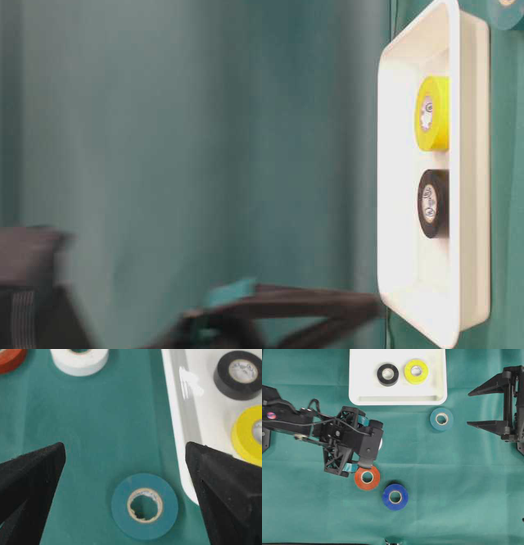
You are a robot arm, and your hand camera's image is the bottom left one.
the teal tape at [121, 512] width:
7.1 cm.
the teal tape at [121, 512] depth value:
35.7 cm.
